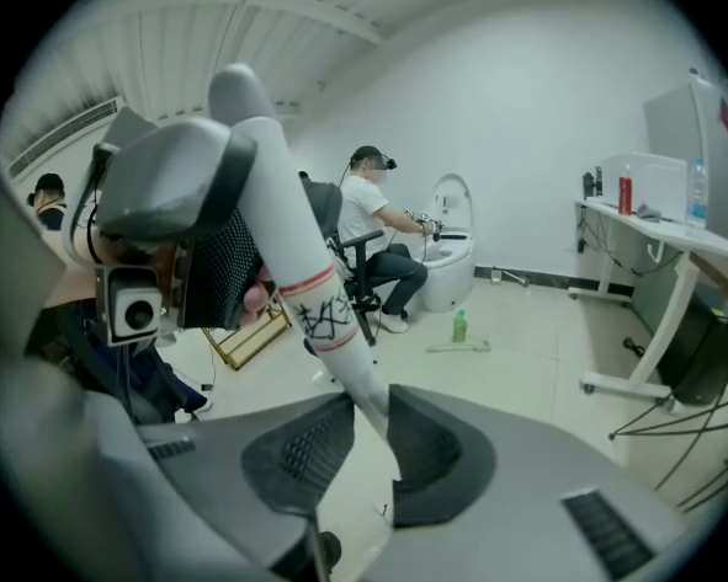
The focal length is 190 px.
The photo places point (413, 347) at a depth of 1.13 m.
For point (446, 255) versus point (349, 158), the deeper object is point (349, 158).
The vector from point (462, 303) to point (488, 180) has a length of 1.07 m.
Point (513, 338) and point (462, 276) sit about 0.57 m from each other.
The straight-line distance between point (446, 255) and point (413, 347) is 0.69 m.
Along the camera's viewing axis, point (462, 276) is 1.28 m out.
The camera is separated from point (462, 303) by 1.39 m.
